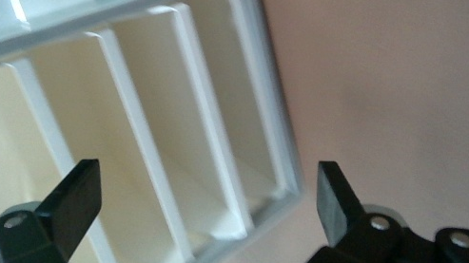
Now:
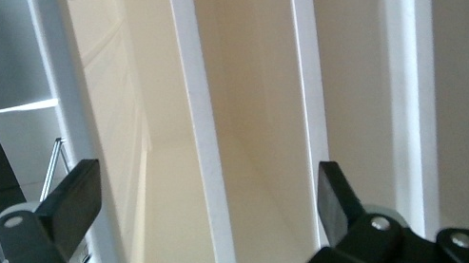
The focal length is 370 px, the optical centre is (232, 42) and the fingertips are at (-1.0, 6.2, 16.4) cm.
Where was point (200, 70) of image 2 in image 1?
[55, 132]
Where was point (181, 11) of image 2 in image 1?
[33, 96]
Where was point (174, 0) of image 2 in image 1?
[26, 90]
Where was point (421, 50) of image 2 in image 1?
[205, 83]
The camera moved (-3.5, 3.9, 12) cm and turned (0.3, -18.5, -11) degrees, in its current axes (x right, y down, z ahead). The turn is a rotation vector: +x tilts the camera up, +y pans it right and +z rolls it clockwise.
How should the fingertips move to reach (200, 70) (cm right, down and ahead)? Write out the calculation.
Same point in image 1: (55, 132)
Lens distortion: small
With the camera's turn undone = (55, 132) rotated by (-0.3, 18.5, 11) degrees = (173, 104)
Disparity in y = 104 - 70 = 34 px
Pixels from centre = 104 - 42 = 62 px
Depth = (focal length · move down - pixels from centre · move ahead) / disparity = (370 · 3.9 - 62 · 12) / 34 = (1443 - 744) / 34 = 699 / 34 = 20.6 cm
Right of the camera = (x - centre x) · depth / focal length = (200 - 232) · 20.6 / 370 = -1.8 cm
Down from the camera = (y - centre y) · depth / focal length = (70 - 42) · 20.6 / 370 = 1.6 cm
Offset = (right, down, depth) - fingertips = (-1.8, 1.6, 20.6) - (-1.0, 6.2, 16.4) = (-0.8, -4.6, 4.2) cm
Between the fingers? no
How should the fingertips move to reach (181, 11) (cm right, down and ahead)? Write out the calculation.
Same point in image 1: (33, 96)
Lens distortion: small
With the camera's turn undone = (33, 96) rotated by (-0.3, 18.5, 11) degrees = (162, 68)
Disparity in y = 68 - 11 = 57 px
Pixels from centre = 68 - 42 = 26 px
Depth = (focal length · move down - pixels from centre · move ahead) / disparity = (370 · 3.9 - 26 · 12) / 57 = (1443 - 312) / 57 = 1131 / 57 = 19.8 cm
Right of the camera = (x - centre x) · depth / focal length = (181 - 232) · 19.8 / 370 = -2.7 cm
Down from the camera = (y - centre y) · depth / focal length = (11 - 42) · 19.8 / 370 = -1.7 cm
Offset = (right, down, depth) - fingertips = (-2.7, -1.7, 19.8) - (-1.0, 6.2, 16.4) = (-1.7, -7.9, 3.4) cm
Between the fingers? no
